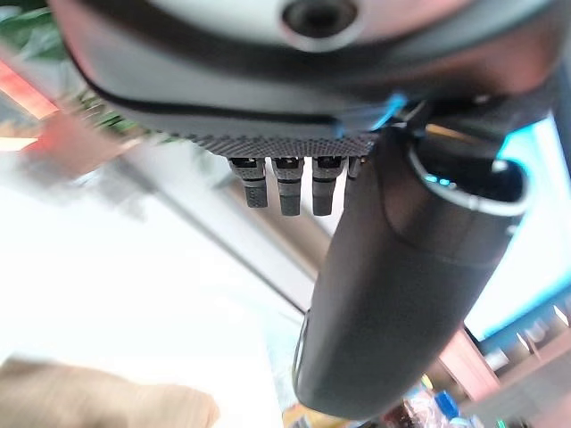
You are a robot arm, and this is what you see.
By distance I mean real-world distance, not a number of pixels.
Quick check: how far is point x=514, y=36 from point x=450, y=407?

18.3 inches

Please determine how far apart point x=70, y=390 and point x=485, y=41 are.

13.4 inches

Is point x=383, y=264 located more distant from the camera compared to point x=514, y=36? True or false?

true

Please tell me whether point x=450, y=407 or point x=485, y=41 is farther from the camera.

point x=450, y=407

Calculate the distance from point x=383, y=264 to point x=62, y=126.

45.2 inches

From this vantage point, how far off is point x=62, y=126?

33.5 inches

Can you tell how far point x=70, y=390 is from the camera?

9.1 inches

